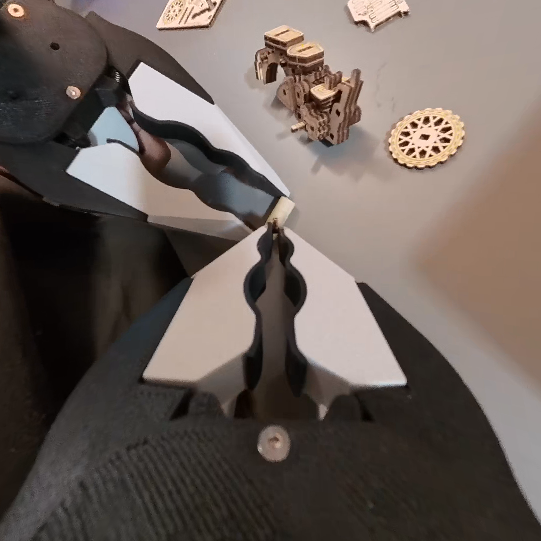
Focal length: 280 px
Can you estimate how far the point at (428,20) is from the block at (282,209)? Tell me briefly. Straight line: 138 mm.
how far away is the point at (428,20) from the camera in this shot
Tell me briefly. Depth: 148 mm.
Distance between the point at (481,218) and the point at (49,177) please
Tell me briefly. 196 mm
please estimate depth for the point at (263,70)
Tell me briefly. The depth is 176 mm.
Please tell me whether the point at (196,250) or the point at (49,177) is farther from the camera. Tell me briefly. The point at (196,250).
